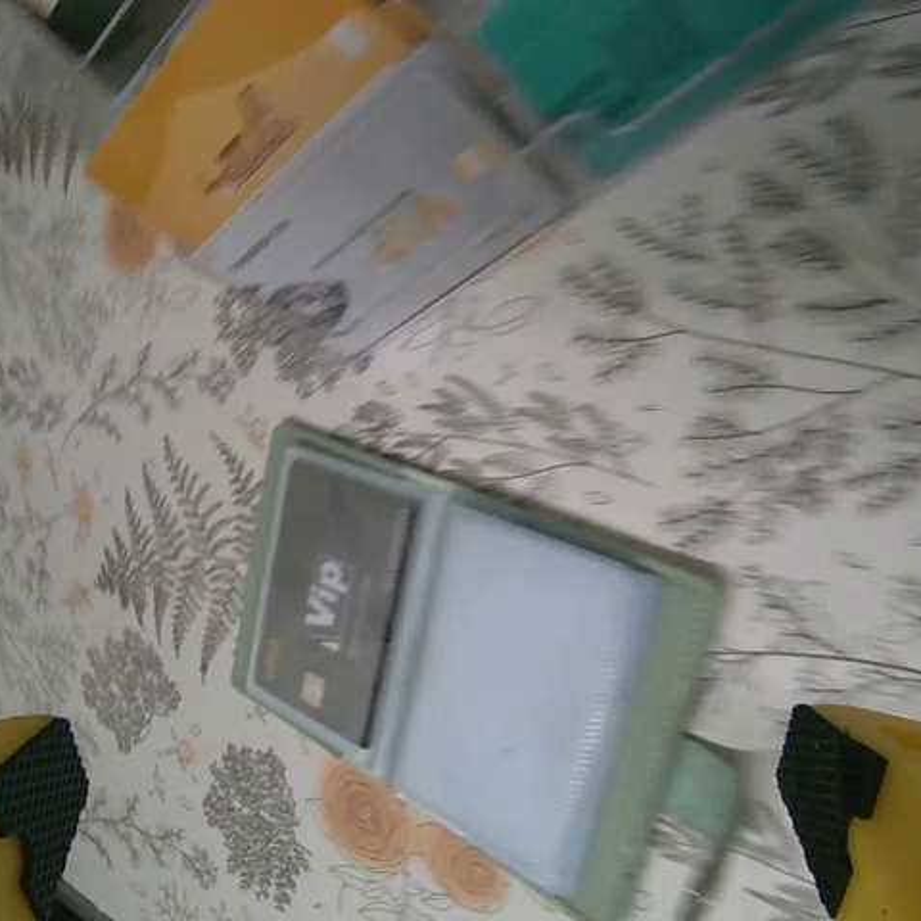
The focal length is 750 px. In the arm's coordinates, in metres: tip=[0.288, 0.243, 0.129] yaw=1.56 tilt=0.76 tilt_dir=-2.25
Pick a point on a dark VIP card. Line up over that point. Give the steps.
Dark VIP card: at (330, 597)
Where the gripper would land: (699, 600)
Offset right in the picture ≈ -0.118 m
Offset up in the picture ≈ -0.009 m
Picture right, in the arm's axes = (cos(yaw), sin(yaw)) = (cos(1.56), sin(1.56)) = (0.011, 1.000)
Picture up, in the arm's axes = (-sin(yaw), cos(yaw)) = (-1.000, 0.011)
Move = offset right * picture right + offset up * picture up = -0.118 * (0.011, 1.000) + (-0.009) * (-1.000, 0.011) = (0.008, -0.118) m
New position = tip + move = (0.288, 0.243) + (0.008, -0.118) = (0.296, 0.125) m
Distance to move = sqrt(0.008^2 + (-0.118)^2) = 0.118 m
Lined up before the move (within 0.02 m)? 0.118 >= 0.02, so no
